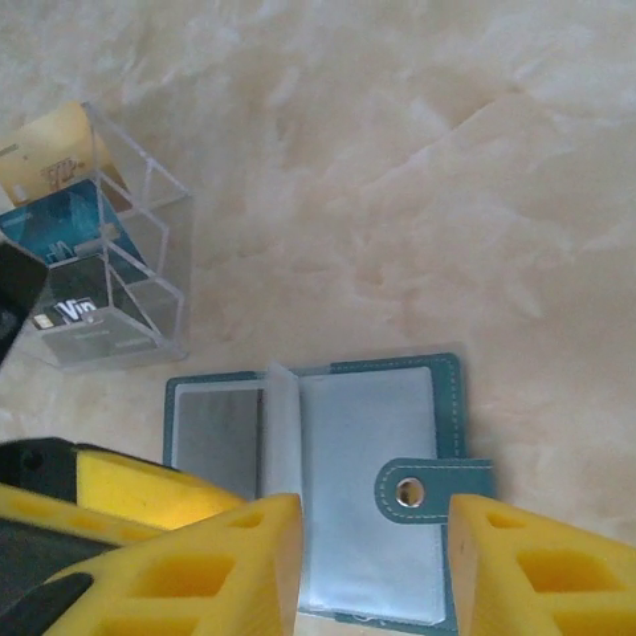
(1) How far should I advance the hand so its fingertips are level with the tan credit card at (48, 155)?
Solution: 21.1 centimeters
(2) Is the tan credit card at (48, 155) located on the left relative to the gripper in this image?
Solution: Yep
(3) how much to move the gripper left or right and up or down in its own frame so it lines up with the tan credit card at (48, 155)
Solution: 16.8 centimeters to the left, 3.5 centimeters up
